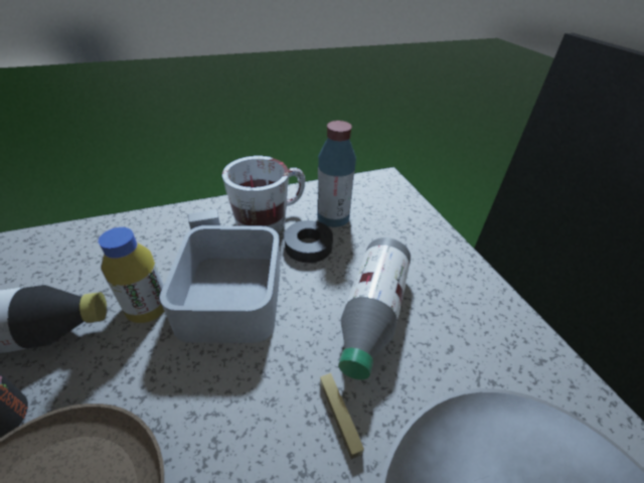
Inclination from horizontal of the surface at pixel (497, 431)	60°
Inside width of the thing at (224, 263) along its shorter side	9.8 cm
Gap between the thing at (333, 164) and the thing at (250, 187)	2.0 cm
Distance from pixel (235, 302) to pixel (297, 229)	13.1 cm
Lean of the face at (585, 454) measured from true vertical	22°
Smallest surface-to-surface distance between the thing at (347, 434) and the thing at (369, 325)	1.0 cm
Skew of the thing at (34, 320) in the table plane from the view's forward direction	75°
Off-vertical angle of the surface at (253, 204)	4°
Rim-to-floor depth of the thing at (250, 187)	8.1 cm
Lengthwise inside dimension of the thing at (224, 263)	11.5 cm
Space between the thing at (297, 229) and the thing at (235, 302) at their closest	2.0 cm
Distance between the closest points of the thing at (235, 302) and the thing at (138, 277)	1.4 cm
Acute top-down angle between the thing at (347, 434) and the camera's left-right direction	68°
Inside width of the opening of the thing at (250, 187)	7.4 cm
